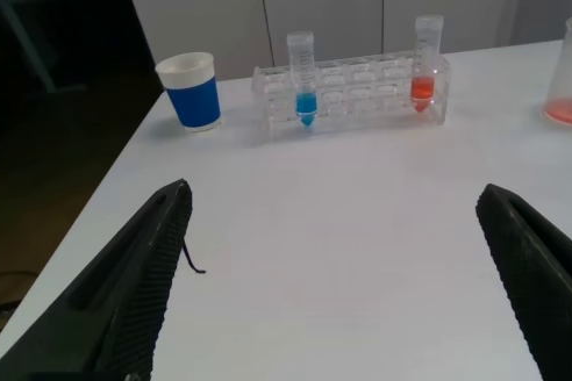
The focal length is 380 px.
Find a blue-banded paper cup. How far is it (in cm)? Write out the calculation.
Pixel: (193, 106)
Edge pixels: (183, 53), (193, 130)
Size in pixels = sqrt((193 - 183)^2 + (130 - 53)^2) = 78 px
True size ≈ 11.0 cm
Distance = focal length * true size / size in pixels = 380 * 11.0 / 78 = 53.6 cm
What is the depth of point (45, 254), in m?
1.577
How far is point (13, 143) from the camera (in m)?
2.416
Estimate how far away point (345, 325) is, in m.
0.278
